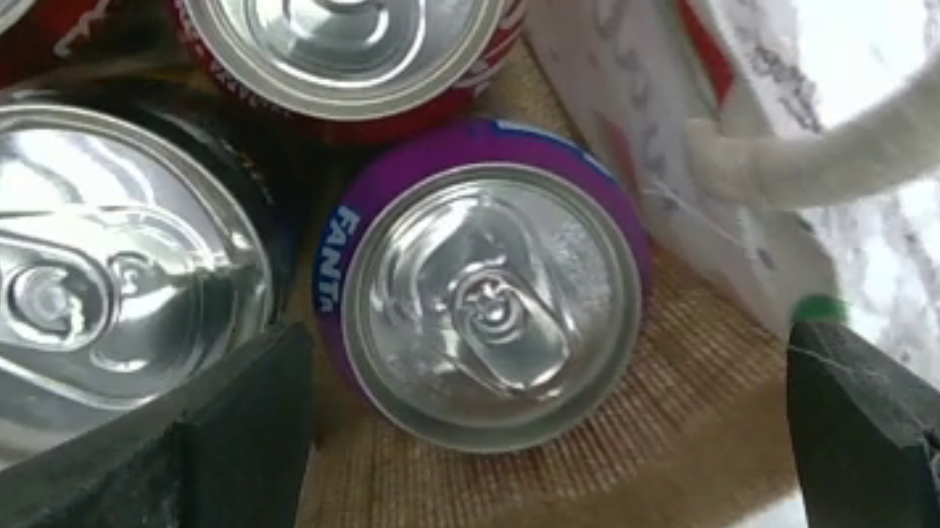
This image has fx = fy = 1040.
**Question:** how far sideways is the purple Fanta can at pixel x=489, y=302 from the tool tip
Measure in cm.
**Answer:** 1.2 to the left

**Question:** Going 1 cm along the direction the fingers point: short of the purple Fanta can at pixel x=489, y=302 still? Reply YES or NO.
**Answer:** YES

